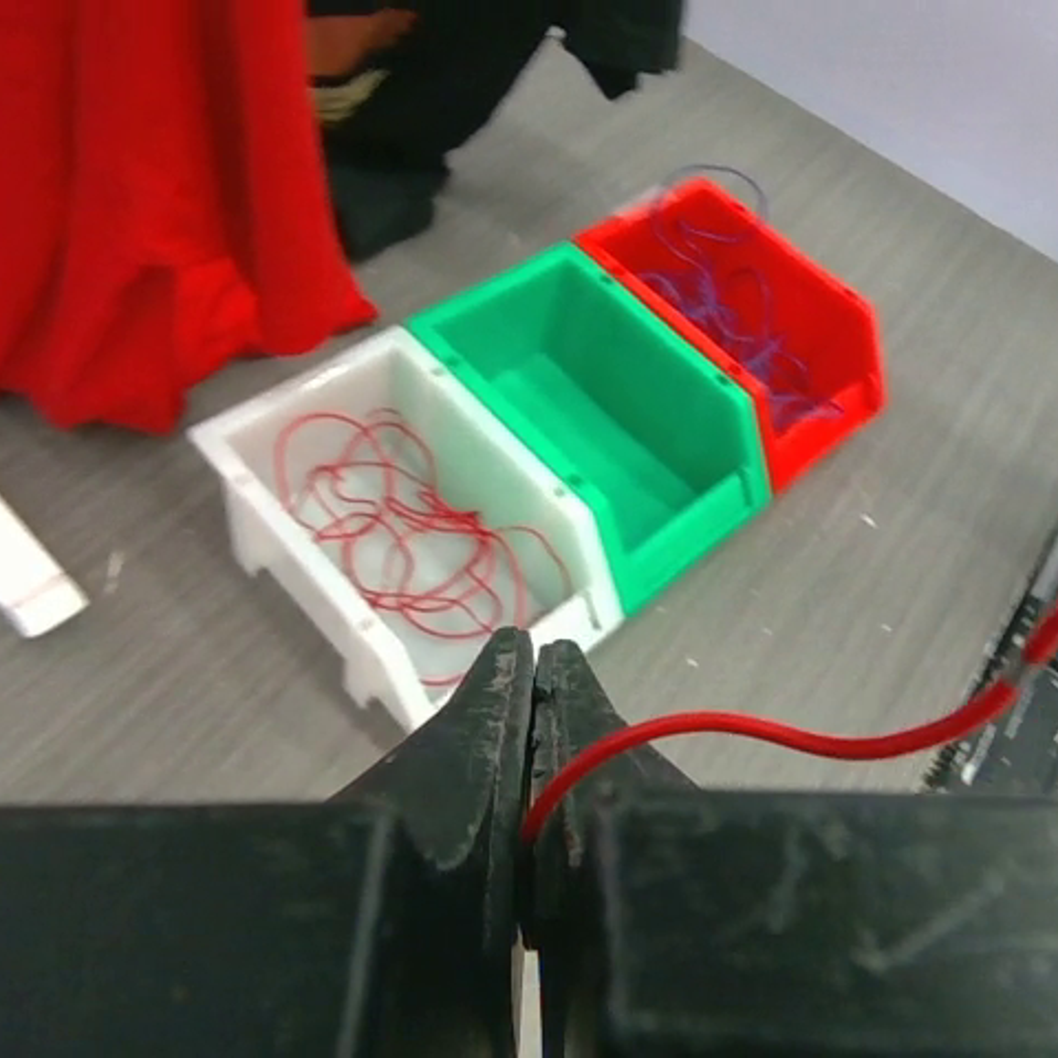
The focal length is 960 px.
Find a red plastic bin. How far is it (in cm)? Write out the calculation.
Pixel: (794, 336)
Edges: (659, 194), (850, 434)
Span in the image = sqrt((850 - 659)**2 + (434 - 194)**2) = 307 px
Physical span ~ 18.4 cm
Depth = focal length * physical span / span in the image = 960 * 18.4 / 307 = 57.5 cm
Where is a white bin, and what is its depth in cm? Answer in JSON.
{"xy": [384, 373], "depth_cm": 47.9}
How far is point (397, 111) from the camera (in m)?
0.605
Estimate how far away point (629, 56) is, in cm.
50.0
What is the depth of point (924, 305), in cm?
69.8
